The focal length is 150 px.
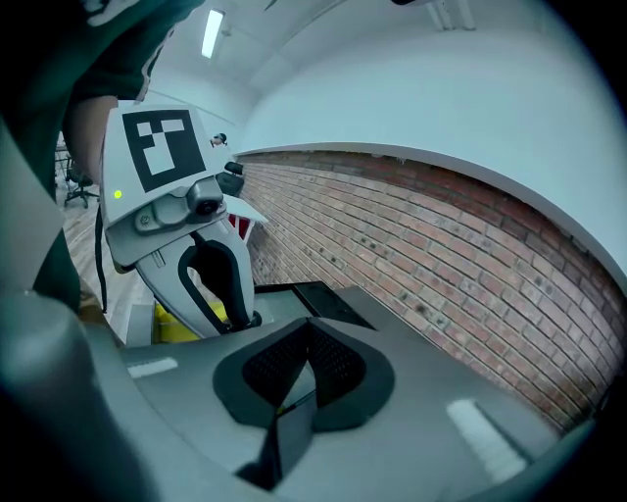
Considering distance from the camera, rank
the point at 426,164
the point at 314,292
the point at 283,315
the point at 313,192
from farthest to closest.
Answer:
the point at 313,192
the point at 426,164
the point at 314,292
the point at 283,315

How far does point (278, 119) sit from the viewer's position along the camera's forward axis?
1479 millimetres

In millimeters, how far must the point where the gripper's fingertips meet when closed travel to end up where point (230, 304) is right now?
77

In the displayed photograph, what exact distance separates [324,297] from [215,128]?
13.482 ft

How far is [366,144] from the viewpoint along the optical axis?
0.660 m

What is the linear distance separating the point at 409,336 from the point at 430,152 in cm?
73.9

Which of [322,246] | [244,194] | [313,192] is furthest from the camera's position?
[244,194]

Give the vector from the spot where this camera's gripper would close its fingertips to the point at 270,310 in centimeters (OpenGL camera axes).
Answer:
(-6.7, -6.6, -15.3)

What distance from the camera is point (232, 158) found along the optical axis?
3022 mm

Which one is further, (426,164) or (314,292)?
(426,164)

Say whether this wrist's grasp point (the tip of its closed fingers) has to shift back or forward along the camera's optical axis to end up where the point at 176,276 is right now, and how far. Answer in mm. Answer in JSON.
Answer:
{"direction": "back", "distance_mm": 18}

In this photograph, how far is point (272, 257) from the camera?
1.329 m

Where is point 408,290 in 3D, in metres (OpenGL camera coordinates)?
(0.430, -0.196, -0.573)

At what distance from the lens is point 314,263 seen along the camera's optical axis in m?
0.973

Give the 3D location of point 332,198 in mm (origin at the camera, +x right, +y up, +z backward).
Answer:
(144, 315, -941)

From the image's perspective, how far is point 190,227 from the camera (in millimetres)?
106

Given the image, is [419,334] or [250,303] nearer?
[250,303]

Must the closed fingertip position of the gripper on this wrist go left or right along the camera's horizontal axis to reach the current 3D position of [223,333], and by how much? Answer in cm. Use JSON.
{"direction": "left", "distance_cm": 6.6}

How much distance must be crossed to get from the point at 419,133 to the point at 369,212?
44.8 centimetres

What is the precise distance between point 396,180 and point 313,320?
0.808m

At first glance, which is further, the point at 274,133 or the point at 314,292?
the point at 274,133

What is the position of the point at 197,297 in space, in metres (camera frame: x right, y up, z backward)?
(-0.090, -0.040, -0.097)

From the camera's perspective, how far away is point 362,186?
79.3 cm

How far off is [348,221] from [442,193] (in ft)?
1.635

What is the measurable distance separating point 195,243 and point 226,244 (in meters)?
0.030

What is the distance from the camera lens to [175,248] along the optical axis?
9.3 centimetres

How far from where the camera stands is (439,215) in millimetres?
514
